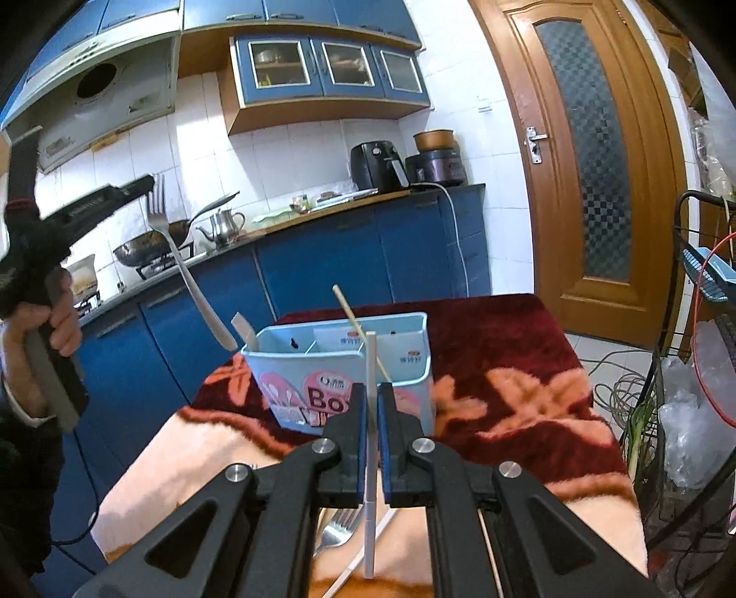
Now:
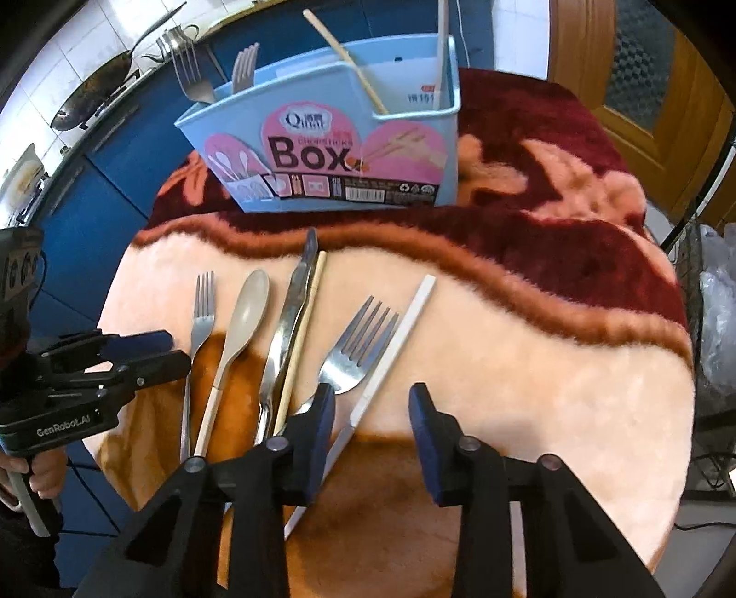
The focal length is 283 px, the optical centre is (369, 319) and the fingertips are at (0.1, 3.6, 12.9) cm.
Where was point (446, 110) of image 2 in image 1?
[420, 378]
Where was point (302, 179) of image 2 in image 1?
[327, 416]
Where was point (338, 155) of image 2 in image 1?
[352, 406]
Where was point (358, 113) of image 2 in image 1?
[366, 383]
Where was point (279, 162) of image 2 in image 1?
[313, 403]
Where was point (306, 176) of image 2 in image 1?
[330, 415]
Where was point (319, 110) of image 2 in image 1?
[341, 378]
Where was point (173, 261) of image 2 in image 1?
[219, 445]
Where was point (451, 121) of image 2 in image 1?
[424, 383]
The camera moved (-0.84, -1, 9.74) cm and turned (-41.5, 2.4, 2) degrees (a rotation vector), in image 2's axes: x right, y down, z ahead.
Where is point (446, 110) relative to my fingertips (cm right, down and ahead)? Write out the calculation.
Match in image 1: (420, 378)
Lens distortion: too large to triangulate
Depth ~ 11.4 cm
Right of the camera ~ 4.0 cm
Down from the camera ~ -10.9 cm
Offset = (right, down, depth) - fingertips = (4.0, -10.9, 11.4) - (0.1, 3.6, 12.9) = (3.9, -14.5, -1.5) cm
Would the fingertips close on that exact spot? no
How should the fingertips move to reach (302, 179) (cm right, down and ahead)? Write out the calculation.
Match in image 1: (327, 416)
Lens distortion: too large to triangulate
Depth ~ 17.1 cm
Right of the camera ~ -4.5 cm
Down from the camera ~ -9.5 cm
Offset = (right, down, depth) - fingertips = (-4.5, -9.5, 17.1) - (0.1, 3.6, 12.9) = (-4.6, -13.1, 4.2) cm
Would the fingertips close on that exact spot? no
